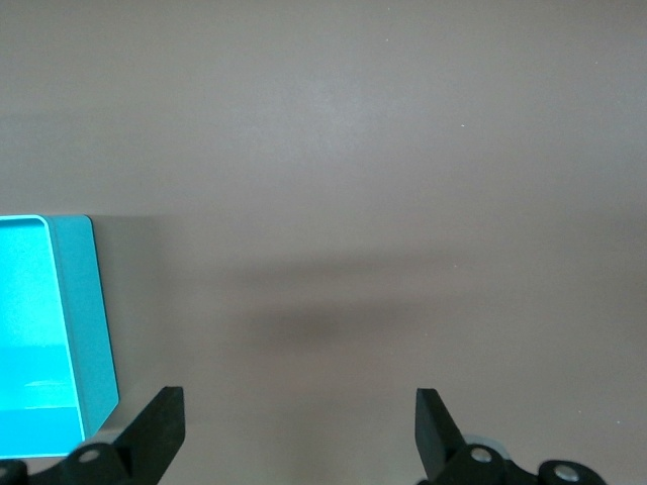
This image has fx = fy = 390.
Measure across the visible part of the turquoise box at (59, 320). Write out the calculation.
Physical size ≈ 32.4 cm
Opposite edges: (59, 216), (59, 455)
Size in the image = 455 - 216 = 239 px
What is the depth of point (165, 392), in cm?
14.2
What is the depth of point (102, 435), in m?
0.62
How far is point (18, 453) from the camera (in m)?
0.53
